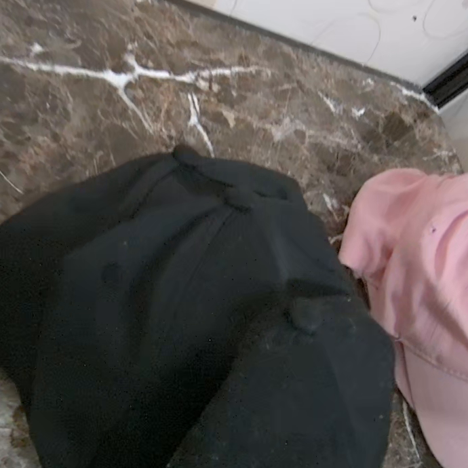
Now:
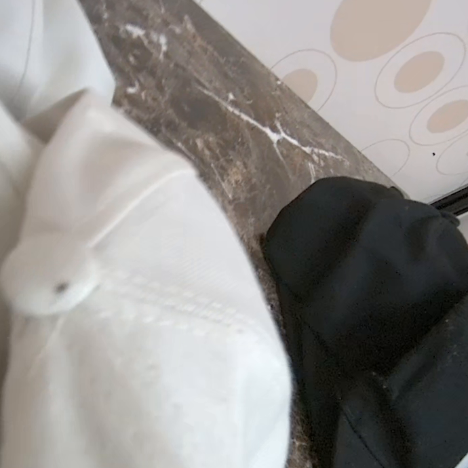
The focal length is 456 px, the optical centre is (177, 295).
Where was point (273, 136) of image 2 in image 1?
[119, 79]
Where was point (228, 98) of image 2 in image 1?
[32, 51]
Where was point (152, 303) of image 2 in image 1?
out of view
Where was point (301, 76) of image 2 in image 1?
out of view
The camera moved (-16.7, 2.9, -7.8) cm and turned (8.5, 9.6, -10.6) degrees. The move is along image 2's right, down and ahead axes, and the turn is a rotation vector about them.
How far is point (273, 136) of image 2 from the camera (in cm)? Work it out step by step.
Match in image 1: (119, 79)
Lens distortion: small, but non-square pixels can throw off triangulation
Depth by eye: about 42.4 cm
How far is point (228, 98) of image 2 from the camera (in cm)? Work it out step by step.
Match in image 1: (32, 51)
Lens distortion: small, but non-square pixels can throw off triangulation
Depth by eye: about 38.6 cm
